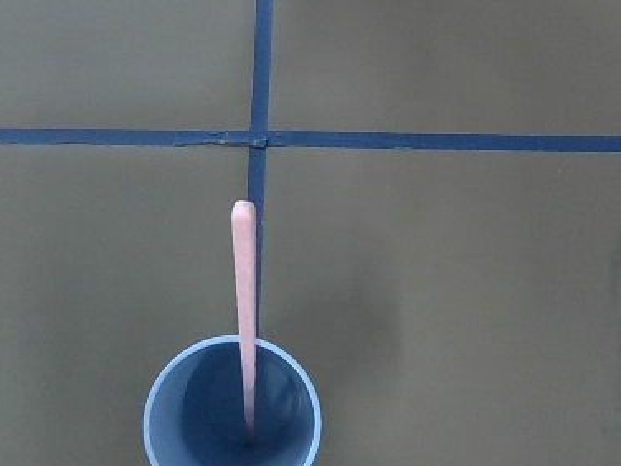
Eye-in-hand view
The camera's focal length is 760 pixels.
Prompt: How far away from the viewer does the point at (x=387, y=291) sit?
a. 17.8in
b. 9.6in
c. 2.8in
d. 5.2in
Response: a

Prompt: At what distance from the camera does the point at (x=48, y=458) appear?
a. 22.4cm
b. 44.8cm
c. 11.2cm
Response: b

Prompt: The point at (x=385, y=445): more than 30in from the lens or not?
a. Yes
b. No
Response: b

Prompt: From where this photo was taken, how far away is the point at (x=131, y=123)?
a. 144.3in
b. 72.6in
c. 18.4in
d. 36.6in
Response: c

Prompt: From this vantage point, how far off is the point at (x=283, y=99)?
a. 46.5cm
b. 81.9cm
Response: a

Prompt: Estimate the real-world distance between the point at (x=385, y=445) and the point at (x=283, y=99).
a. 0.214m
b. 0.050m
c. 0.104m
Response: a

